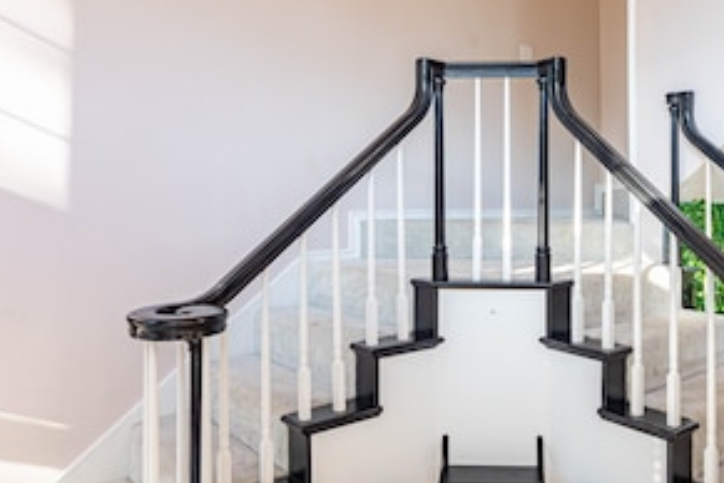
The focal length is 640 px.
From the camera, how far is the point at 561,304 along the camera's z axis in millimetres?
2320

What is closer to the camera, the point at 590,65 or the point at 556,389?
the point at 556,389

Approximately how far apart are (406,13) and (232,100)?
120 cm

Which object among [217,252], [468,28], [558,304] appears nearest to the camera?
[558,304]

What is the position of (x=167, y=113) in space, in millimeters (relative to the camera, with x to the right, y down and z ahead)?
(-814, -584, 3105)

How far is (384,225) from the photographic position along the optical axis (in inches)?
138

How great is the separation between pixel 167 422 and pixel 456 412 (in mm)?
1249

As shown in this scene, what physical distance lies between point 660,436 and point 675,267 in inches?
21.1

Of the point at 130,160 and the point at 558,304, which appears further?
the point at 130,160

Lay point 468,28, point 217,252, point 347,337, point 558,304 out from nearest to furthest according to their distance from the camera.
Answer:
point 558,304, point 347,337, point 217,252, point 468,28

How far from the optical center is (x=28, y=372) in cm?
290

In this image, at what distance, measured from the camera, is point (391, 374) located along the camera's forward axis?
7.91ft

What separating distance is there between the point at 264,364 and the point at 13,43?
1665 mm

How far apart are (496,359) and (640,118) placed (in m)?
1.61

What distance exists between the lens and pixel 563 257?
3.23 metres

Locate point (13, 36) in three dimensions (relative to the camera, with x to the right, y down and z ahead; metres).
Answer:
(-1.28, -0.80, 2.79)

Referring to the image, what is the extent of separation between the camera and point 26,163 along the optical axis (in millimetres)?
2837

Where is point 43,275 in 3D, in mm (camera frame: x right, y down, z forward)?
(-1196, 116, 2904)

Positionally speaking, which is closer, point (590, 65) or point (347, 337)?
point (347, 337)

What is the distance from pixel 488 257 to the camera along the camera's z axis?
10.4 feet

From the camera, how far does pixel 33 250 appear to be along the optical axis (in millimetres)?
2880

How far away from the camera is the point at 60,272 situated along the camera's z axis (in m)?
2.93

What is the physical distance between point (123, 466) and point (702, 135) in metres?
2.97
